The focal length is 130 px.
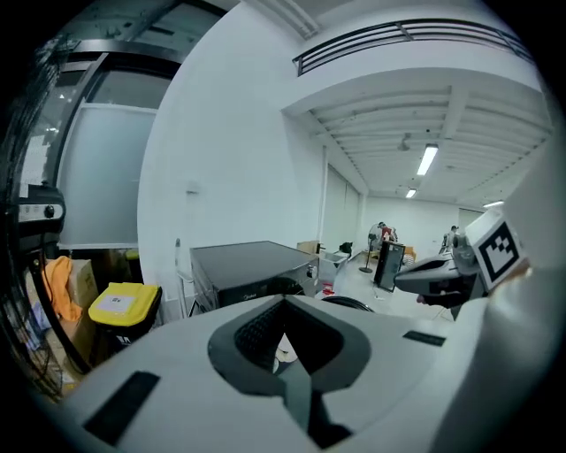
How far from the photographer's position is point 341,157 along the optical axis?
268.7 centimetres

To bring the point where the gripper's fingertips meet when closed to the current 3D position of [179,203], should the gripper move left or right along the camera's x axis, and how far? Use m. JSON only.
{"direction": "left", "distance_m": 0.723}

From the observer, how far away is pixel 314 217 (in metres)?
2.189

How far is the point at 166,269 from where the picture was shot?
0.758 meters

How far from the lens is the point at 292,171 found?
5.347 ft

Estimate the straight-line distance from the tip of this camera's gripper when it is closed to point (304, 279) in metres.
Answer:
0.574

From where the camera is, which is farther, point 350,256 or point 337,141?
point 350,256

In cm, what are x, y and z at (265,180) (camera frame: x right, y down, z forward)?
(-16.8, -52.3, 133.7)

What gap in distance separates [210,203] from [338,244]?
3696 millimetres

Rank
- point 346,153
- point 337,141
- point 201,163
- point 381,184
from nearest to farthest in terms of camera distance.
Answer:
point 201,163, point 337,141, point 346,153, point 381,184

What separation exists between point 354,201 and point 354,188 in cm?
49.9

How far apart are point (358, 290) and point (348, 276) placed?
76.7cm

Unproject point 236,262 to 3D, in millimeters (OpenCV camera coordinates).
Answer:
(-201, 144, 569)

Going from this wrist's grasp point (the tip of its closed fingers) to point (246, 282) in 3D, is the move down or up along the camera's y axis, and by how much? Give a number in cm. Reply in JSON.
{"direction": "down", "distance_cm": 11.6}

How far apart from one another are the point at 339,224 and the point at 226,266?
361.9 cm

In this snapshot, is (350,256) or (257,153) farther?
(350,256)

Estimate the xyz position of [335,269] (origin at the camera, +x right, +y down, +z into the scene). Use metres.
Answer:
(0.734, 0.538, 1.712)

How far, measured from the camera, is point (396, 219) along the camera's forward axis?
4.580 m

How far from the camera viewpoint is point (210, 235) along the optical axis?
0.998m

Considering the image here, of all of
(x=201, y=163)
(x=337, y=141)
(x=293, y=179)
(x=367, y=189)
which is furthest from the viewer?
(x=367, y=189)

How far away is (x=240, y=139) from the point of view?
1.056 metres

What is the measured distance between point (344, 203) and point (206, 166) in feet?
12.486

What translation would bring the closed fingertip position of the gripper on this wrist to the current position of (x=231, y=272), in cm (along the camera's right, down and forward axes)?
(-19.6, 10.3, 35.8)

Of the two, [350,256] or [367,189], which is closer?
[350,256]

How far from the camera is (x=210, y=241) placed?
3.291 feet

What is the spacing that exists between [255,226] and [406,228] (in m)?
6.106

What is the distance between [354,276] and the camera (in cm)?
323.7
